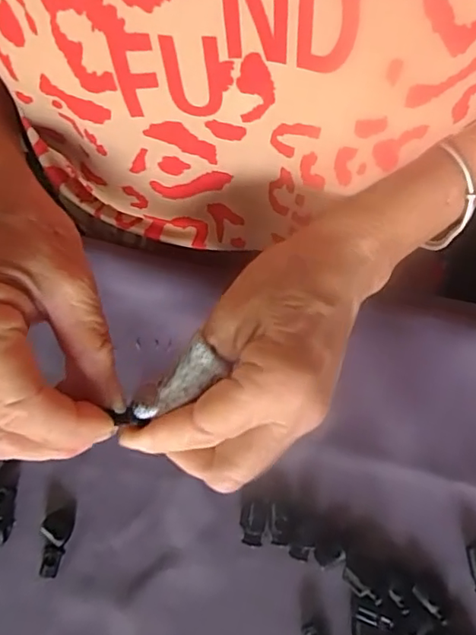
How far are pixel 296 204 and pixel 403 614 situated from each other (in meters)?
0.200

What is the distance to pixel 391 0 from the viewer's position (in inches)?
6.59

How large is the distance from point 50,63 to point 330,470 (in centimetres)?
23.7

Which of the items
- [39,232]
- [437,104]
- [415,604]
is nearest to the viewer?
[437,104]

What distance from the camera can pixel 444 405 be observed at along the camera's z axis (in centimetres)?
30.5

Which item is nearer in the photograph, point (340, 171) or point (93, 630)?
point (340, 171)

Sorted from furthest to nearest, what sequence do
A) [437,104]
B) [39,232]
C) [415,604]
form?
[415,604] > [39,232] > [437,104]

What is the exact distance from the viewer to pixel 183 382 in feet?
0.778

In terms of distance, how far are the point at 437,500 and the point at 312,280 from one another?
14.6cm

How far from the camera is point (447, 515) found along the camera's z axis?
11.62 inches

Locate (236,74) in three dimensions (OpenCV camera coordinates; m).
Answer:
(0.000, -0.096, 0.204)

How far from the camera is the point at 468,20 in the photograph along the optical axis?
16.8 centimetres

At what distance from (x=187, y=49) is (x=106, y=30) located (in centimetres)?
3.0

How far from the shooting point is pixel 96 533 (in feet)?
0.977

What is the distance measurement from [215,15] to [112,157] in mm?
100

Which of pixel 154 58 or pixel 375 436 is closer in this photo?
pixel 154 58

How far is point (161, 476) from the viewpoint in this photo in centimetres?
30.1

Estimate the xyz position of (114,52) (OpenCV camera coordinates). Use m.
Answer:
(-0.047, -0.100, 0.195)

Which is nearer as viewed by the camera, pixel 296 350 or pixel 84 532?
pixel 296 350

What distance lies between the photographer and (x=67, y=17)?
0.595ft

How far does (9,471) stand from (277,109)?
9.04 inches

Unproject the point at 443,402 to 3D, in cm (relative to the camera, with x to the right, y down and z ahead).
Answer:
(11.1, 4.4, 30.5)

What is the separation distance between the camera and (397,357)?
310 mm
